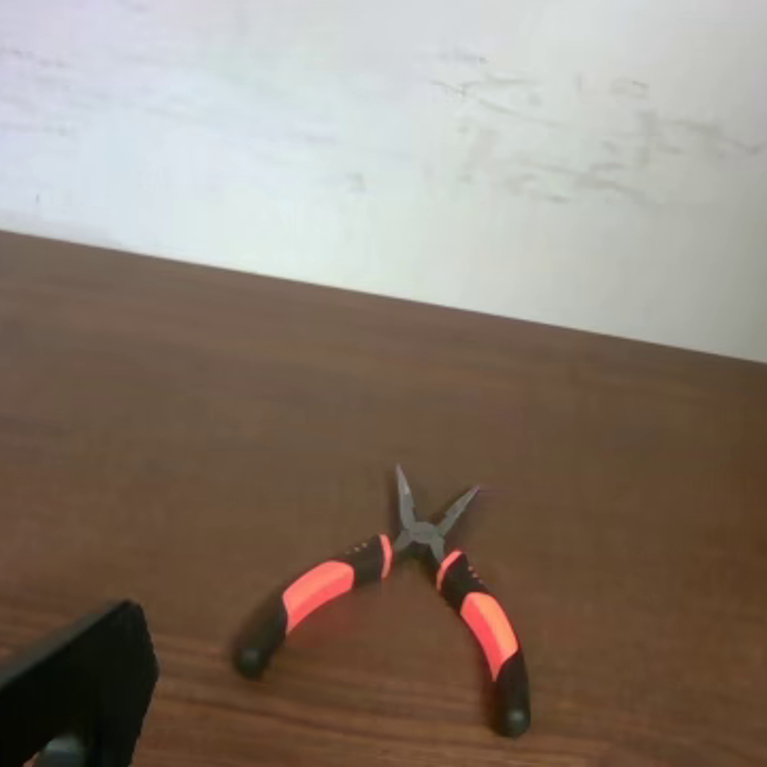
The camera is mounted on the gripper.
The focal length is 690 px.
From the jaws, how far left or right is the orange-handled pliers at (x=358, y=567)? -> Left: 53 millimeters
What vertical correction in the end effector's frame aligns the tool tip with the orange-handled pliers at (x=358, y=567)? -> Down: 138 millimeters
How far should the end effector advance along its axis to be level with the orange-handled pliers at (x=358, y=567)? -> 180 millimeters
